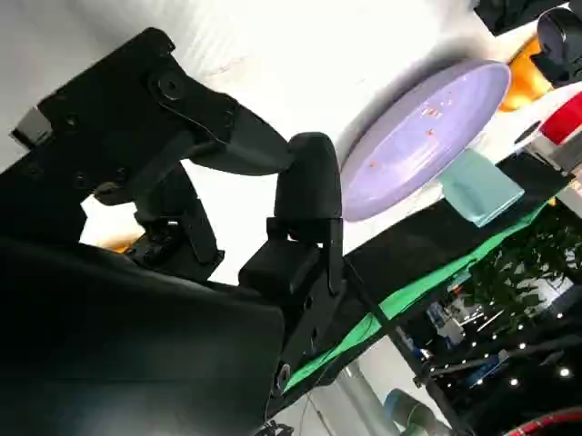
Prompt: How far is the point at 308,34 from me, looking through this camera? Report lengths in mm.
Response: 192

Prompt: In the actual world, the point at 496,381 is how far from the point at 308,34? Report lengths in mm.
Response: 6095

Prompt: Depth check: which is nearer the camera, the point at 60,14 or the point at 496,381?
Response: point at 60,14

Prompt: Does the point at 374,107 appear deeper in the image than the point at 537,255?
Response: no

Prompt: Tell me which of the point at 443,189 and the point at 382,323 sits nearer to the lens.
Response: point at 443,189

Prompt: Judging from the image, how far is the point at 60,14 from the point at 382,323? Report lengths in mm.
Response: 870

